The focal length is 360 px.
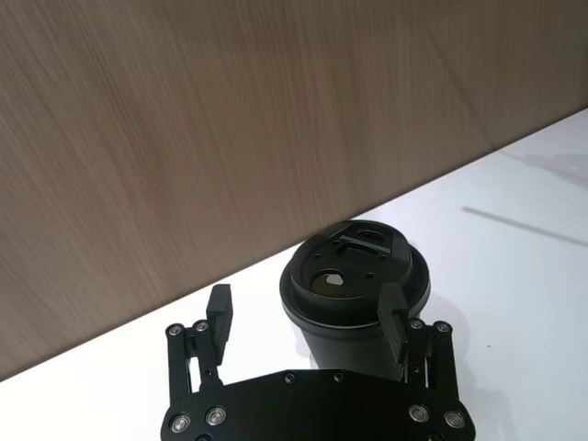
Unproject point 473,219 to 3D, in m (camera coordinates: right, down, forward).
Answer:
(0.203, -0.007, 0.408)

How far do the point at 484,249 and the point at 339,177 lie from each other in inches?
6.71

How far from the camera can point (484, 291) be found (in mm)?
319

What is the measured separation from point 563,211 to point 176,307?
1.400 ft

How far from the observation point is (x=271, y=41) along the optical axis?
0.328m

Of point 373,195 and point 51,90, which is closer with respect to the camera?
point 51,90

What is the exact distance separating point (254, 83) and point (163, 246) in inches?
7.09

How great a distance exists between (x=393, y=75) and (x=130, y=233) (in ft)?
1.057

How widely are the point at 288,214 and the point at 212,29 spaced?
19.6cm

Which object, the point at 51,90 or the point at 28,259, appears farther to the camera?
the point at 28,259

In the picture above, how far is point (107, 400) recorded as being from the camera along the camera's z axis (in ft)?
0.987

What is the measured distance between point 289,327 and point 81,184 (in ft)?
0.718

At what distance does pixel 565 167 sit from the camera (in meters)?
0.458

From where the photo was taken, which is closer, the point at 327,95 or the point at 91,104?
the point at 91,104

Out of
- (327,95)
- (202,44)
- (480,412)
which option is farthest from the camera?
(327,95)

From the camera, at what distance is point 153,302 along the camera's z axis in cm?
37.8

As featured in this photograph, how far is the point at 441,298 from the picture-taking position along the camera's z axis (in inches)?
12.72

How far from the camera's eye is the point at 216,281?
1.315 feet

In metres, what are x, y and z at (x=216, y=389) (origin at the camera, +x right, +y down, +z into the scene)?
(-0.023, 0.048, 0.106)

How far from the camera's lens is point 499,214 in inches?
15.95

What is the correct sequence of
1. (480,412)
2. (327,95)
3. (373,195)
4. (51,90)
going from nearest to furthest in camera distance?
1. (480,412)
2. (51,90)
3. (327,95)
4. (373,195)

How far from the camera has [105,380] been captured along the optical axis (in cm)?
31.9

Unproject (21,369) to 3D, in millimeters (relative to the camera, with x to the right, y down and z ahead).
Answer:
(-262, 139, 345)
